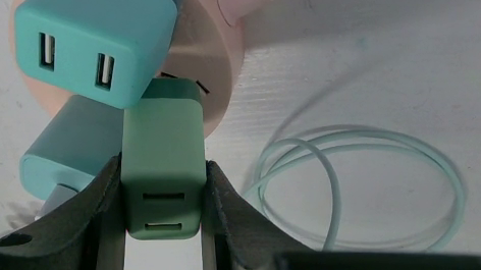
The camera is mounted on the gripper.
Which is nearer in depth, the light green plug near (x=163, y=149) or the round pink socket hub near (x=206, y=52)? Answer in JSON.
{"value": "light green plug"}
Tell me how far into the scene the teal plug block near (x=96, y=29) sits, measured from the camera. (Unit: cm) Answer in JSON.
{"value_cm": 11.0}
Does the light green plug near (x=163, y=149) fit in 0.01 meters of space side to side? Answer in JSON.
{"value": false}
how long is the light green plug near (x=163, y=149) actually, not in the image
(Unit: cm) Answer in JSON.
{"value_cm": 5.4}
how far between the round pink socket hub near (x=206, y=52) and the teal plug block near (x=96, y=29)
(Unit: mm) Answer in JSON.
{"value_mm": 55}
